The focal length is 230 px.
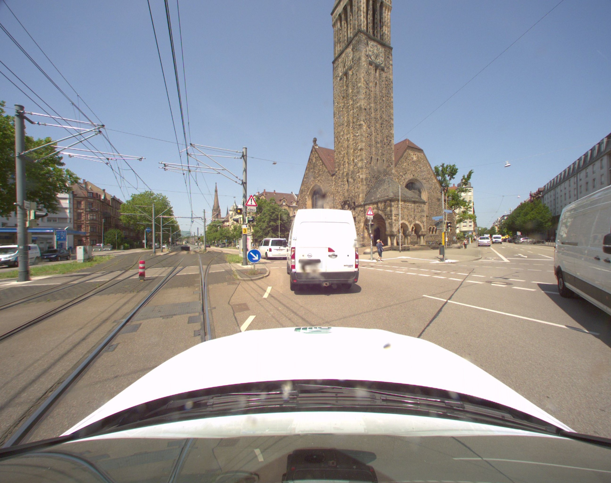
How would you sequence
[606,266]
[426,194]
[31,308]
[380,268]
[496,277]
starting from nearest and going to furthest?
1. [606,266]
2. [31,308]
3. [496,277]
4. [380,268]
5. [426,194]

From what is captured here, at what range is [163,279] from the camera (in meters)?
9.69

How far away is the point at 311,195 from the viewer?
48.4m

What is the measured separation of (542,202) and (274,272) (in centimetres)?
9297

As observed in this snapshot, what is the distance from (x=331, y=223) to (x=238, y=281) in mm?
4495

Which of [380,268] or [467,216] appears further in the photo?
[467,216]

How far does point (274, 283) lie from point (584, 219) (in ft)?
26.6

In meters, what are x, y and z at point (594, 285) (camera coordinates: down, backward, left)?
(0.81, -4.10, -5.10)

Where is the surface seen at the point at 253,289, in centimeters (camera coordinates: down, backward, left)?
(155, -728, 180)

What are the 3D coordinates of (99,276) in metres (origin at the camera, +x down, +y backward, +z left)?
(1.76, -11.31, 10.42)

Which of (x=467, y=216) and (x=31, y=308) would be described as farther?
(x=467, y=216)

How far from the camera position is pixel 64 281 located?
9.65m

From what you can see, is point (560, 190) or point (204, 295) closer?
point (204, 295)

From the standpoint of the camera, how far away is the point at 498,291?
6827 mm

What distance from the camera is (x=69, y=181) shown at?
30.3m

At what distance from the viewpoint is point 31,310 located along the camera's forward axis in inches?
208

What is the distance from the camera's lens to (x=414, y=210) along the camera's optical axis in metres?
31.3

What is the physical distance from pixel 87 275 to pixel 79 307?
843 cm

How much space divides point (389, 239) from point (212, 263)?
22.0 m

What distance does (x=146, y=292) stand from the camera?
23.4ft

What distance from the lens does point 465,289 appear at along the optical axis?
723 centimetres

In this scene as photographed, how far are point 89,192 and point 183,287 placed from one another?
8754 cm

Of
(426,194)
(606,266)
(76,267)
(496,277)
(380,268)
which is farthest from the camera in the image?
(426,194)
